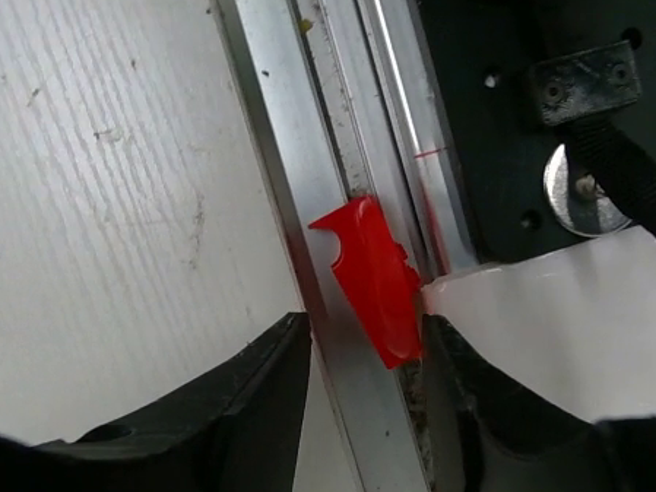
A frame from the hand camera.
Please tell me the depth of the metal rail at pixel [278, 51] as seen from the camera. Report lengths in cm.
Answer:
17.0 cm
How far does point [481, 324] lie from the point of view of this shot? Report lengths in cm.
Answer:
15.7 cm
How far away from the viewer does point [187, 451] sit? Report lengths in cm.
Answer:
6.5 cm
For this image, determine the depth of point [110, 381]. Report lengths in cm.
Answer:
15.8 cm
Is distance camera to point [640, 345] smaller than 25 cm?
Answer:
yes
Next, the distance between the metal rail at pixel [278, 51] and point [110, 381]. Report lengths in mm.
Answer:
104 mm
